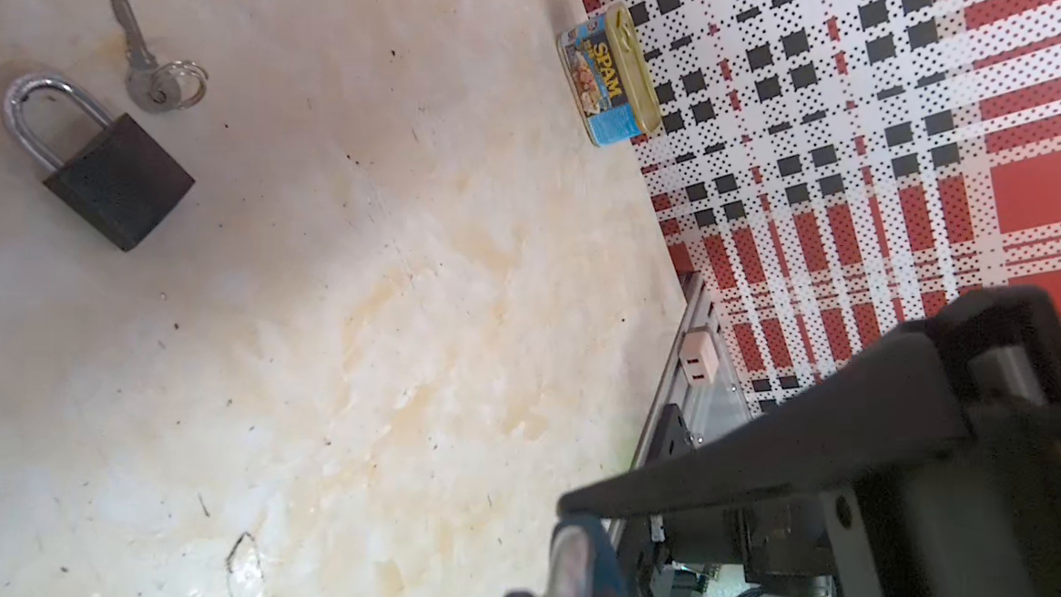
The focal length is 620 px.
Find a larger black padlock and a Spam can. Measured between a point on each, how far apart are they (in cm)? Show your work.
Larger black padlock: at (123, 182), depth ≈ 19.2 cm
Spam can: at (603, 53), depth ≈ 49.4 cm
Difference in the image plane ≈ 22.2 cm
Depth difference = 49.4 − 19.2 = 30.2 cm
Total distance = √(difference in the image plane² + depth difference²) = √(22.2² + 30.2²) = 37.5 cm
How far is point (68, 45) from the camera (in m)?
0.196
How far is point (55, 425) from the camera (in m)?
0.175
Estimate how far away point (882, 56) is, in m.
0.565
